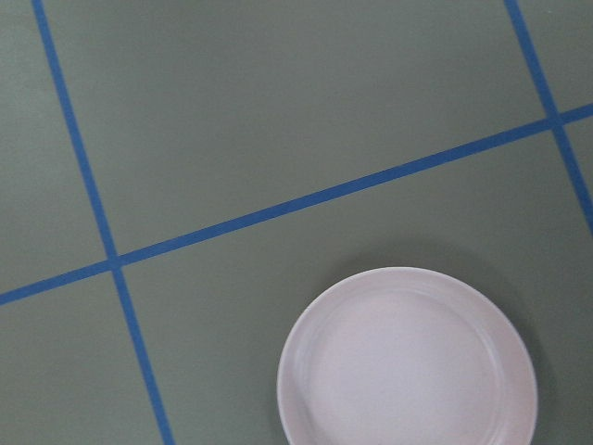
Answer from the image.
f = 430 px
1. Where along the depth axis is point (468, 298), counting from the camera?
Close to 34.7 centimetres.
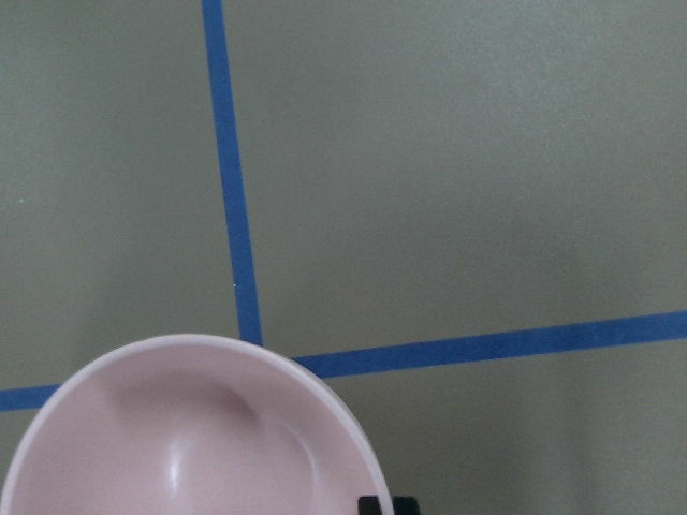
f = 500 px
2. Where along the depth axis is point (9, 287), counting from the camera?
Close to 24.3 centimetres.
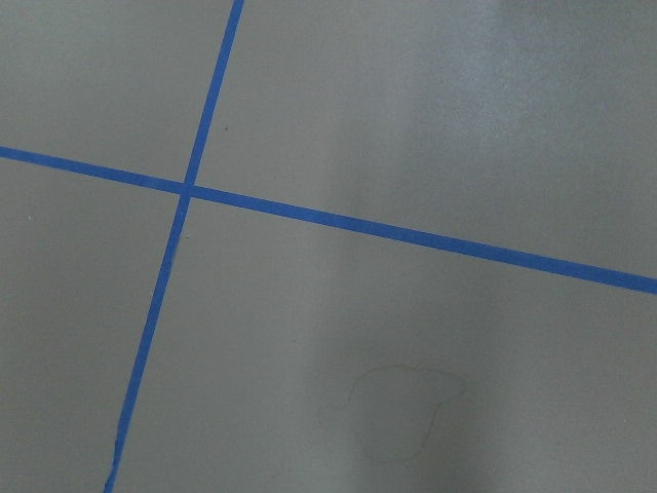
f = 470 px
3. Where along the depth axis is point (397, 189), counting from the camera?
Close to 36.0 centimetres.
